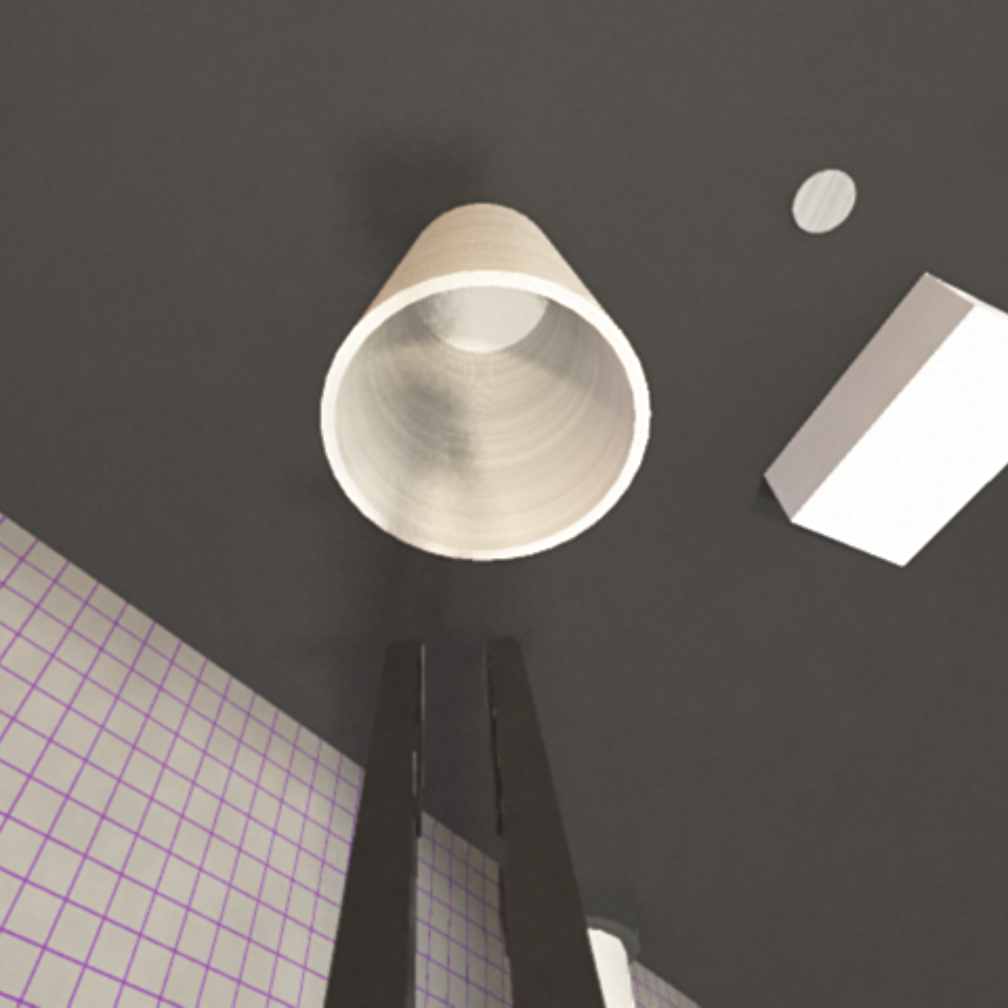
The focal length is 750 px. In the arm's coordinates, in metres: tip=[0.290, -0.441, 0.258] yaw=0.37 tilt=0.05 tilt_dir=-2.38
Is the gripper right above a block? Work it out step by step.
Block: pixel (922, 421)
Where the gripper would land: (465, 280)
Gap right in the image ≈ 0.152 m
Gap up in the image ≈ -0.039 m
Image right, in the arm's axes = (cos(yaw), sin(yaw)) = (cos(0.37), sin(0.37)) = (0.932, 0.362)
Image up, in the arm's axes = (-sin(yaw), cos(yaw)) = (-0.362, 0.932)
Move = gap right × image right + gap up × image up = 0.152 × (0.932, 0.362) + (-0.039) × (-0.362, 0.932) = (0.156, 0.019) m
New position = tip + move = (0.290, -0.441) + (0.156, 0.019) = (0.446, -0.422) m
Length of the move = √(0.156² + 0.019²) = 0.157 m
Lined up (within 0.02 m)? 0.157 ≥ 0.02, so no
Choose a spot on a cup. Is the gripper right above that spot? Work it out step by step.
Cup: pixel (484, 395)
Where the gripper would land: (465, 280)
Gap right in the image ≈ 0.006 m
Gap up in the image ≈ -0.029 m
Image right, in the arm's axes = (cos(yaw), sin(yaw)) = (cos(0.37), sin(0.37)) = (0.932, 0.362)
Image up, in the arm's axes = (-sin(yaw), cos(yaw)) = (-0.362, 0.932)
Move = gap right × image right + gap up × image up = 0.006 × (0.932, 0.362) + (-0.029) × (-0.362, 0.932) = (0.016, -0.025) m
New position = tip + move = (0.290, -0.441) + (0.016, -0.025) = (0.306, -0.466) m
Length of the move = √(0.016² + (-0.025)²) = 0.030 m
Lined up (within 0.02 m)? 0.030 ≥ 0.02, so no
